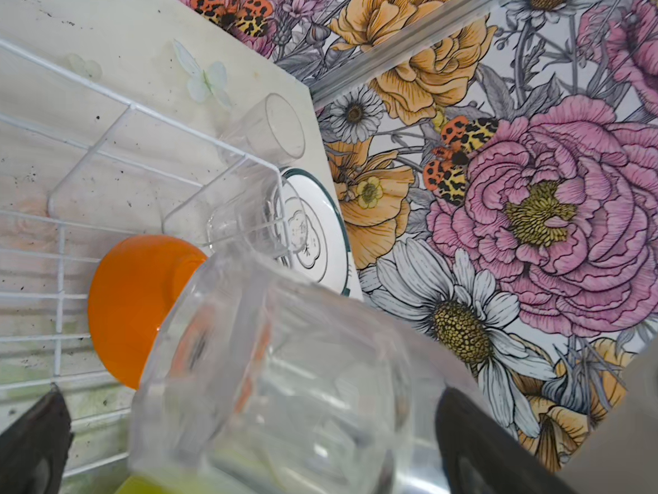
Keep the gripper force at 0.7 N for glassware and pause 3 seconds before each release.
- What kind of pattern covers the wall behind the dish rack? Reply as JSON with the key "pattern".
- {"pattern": "floral"}
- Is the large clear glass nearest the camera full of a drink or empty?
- Empty
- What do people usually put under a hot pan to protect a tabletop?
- A trivet
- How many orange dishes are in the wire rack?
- There is one orange dish in the rack.
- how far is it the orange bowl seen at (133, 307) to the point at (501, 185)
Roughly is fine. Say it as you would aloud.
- Sixty-five centimetres
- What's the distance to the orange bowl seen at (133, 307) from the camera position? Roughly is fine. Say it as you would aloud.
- Twenty-four centimetres
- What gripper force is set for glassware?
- 0.7 N
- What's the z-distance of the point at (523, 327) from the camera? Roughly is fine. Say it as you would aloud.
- Seventy-one centimetres
